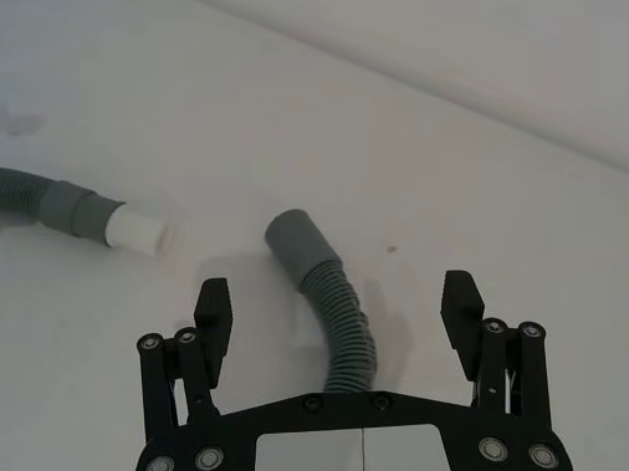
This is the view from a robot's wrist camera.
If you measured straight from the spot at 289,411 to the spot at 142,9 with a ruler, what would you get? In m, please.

Roughly 0.388m.

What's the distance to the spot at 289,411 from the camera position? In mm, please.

Roughly 115mm.

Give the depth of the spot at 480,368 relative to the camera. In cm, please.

Roughly 14.1cm.

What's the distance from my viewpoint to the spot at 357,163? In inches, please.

Roughly 13.0in.

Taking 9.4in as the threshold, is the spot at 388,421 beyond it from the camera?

No.

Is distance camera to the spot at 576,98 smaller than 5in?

No.

